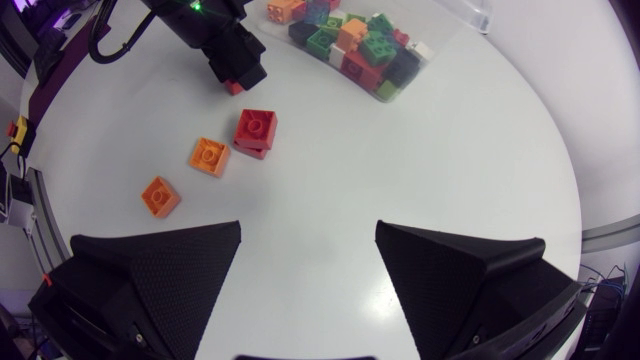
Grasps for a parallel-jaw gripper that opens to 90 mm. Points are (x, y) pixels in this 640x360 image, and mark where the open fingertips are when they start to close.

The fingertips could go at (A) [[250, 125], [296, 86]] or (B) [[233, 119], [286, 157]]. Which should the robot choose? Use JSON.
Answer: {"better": "B", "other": "finger_hits_object"}

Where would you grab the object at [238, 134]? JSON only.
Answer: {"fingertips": [[232, 133], [286, 142]]}

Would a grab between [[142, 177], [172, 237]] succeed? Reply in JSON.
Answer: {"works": true}

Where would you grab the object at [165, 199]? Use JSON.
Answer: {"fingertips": [[145, 217], [181, 177]]}

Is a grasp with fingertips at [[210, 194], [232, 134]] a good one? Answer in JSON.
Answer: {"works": false, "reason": "blocked"}

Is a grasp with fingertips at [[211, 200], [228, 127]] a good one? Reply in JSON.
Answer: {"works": true}

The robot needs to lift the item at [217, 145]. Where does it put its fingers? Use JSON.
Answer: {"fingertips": [[205, 182], [219, 139]]}

